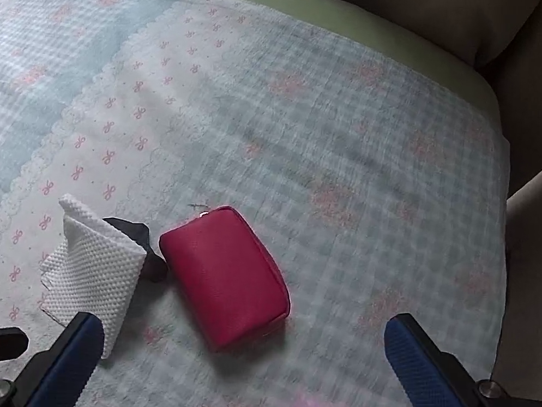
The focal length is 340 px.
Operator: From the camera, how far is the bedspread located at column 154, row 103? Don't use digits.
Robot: thirty-five centimetres
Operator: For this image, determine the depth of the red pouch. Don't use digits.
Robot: twenty-four centimetres
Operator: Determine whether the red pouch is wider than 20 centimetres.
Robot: no
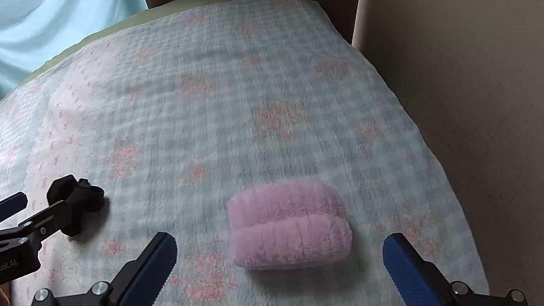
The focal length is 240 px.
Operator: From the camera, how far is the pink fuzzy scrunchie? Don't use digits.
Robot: fourteen centimetres
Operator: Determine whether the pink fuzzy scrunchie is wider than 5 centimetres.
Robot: yes
